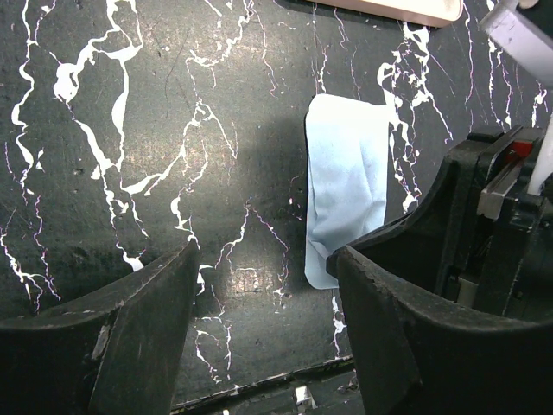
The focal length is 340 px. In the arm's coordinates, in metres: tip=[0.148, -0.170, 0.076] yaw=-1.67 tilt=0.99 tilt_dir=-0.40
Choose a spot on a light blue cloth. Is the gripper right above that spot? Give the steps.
Light blue cloth: pixel (346, 130)
Spot straight below the gripper: (225, 245)
Offset right in the image ≈ 0.086 m
Offset up in the image ≈ 0.081 m
Image right, in the arm's axes = (cos(yaw), sin(yaw)) = (cos(-1.67), sin(-1.67)) = (-0.099, -0.995)
Image up, in the arm's axes = (-sin(yaw), cos(yaw)) = (0.995, -0.099)
Move = offset right × image right + offset up × image up = 0.086 × (-0.099, -0.995) + 0.081 × (0.995, -0.099) = (0.072, -0.094) m
Target = tip + move = (0.148, -0.170) + (0.072, -0.094) = (0.220, -0.264) m
Length of the move = √(0.072² + (-0.094)²) = 0.118 m
Lined up (within 0.02 m)? 0.118 ≥ 0.02, so no
